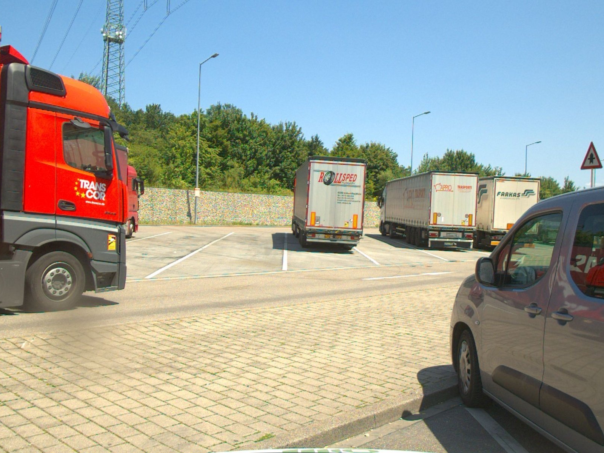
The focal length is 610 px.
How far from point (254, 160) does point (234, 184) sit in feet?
12.8

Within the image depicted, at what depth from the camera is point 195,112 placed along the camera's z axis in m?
56.1

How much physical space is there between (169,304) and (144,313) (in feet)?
3.30

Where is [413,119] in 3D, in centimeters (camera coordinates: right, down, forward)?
(1261, -1155, 6917)

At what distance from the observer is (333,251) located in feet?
91.0

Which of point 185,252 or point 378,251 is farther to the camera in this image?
point 378,251

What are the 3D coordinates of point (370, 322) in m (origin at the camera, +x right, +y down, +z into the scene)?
(0.95, 1.27, 8.47)

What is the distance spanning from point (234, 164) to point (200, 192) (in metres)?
7.17

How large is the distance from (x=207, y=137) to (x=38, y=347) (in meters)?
49.5

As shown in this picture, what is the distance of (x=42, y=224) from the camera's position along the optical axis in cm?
929

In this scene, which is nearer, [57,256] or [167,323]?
[167,323]

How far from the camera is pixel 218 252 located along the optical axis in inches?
940

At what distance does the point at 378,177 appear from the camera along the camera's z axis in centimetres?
7059

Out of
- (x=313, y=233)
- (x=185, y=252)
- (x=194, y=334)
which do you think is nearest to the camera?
(x=194, y=334)

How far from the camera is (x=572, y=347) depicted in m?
3.54

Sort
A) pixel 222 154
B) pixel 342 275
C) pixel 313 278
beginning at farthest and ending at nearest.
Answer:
pixel 222 154, pixel 342 275, pixel 313 278

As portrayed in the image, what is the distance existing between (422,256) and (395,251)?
1.95 metres

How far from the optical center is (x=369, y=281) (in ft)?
50.7

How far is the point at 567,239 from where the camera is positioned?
3.77 metres

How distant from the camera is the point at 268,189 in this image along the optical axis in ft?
191

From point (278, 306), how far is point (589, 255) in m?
6.45

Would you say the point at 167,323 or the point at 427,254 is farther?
the point at 427,254

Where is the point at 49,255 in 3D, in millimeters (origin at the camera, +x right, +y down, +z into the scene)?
(-4108, 442, 9876)
